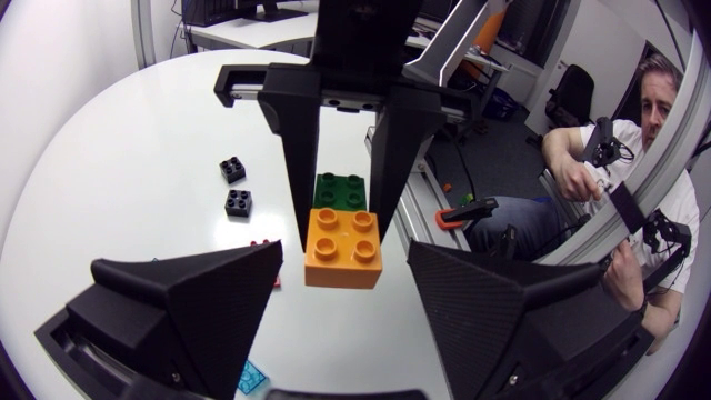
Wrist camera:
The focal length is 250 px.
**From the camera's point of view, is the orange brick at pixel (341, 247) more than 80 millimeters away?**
Yes.

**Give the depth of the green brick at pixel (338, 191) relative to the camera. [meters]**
Around 0.137 meters.

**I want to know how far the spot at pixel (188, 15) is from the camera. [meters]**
Around 0.885 meters.

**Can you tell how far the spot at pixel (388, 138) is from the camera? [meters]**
Around 0.119 meters.

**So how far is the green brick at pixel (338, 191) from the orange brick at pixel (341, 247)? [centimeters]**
Around 3.5 centimeters.

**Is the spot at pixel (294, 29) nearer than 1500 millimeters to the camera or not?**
Yes.

